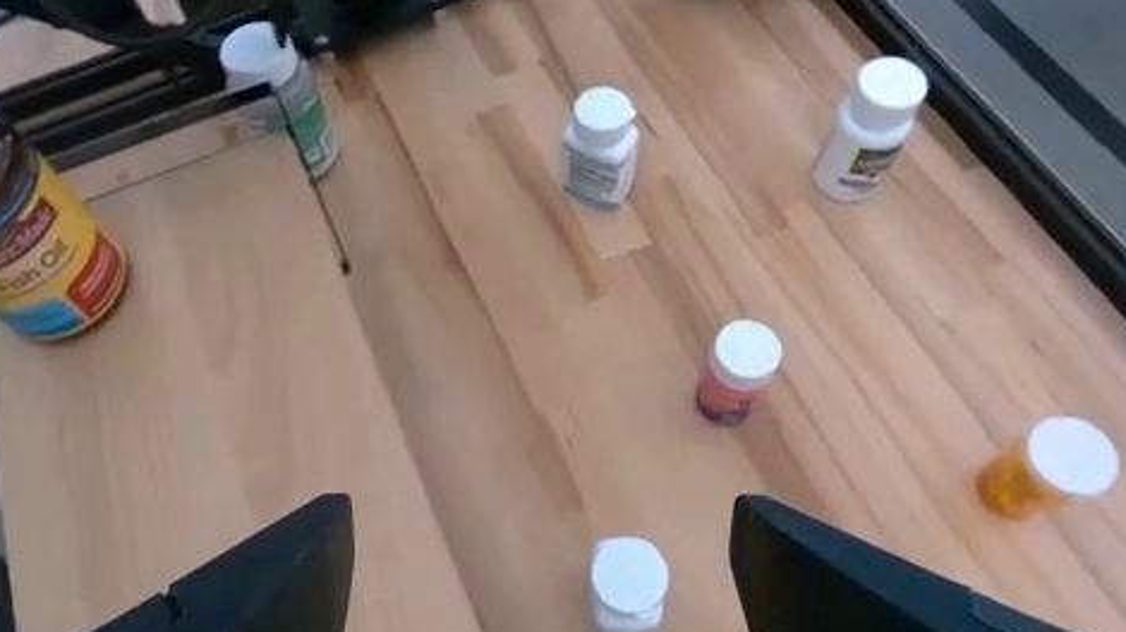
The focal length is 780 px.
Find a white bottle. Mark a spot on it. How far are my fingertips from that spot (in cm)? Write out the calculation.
Where the fingertips would meet: pixel (555, 524), depth ≈ 10.9 cm
White bottle: pixel (875, 118), depth ≈ 50.6 cm
Ahead = object depth − fingertip depth = 50.6 − 10.9 = 39.7 cm
Right of the fingertips ≈ 25.0 cm
Down from the fingertips ≈ -19.9 cm
Distance = √(ahead² + right² + down²) = √(39.7² + 25.0² + (-19.9)²) = 51.0 cm
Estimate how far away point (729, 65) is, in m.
0.643
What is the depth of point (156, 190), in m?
0.449
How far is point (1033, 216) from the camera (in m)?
0.557
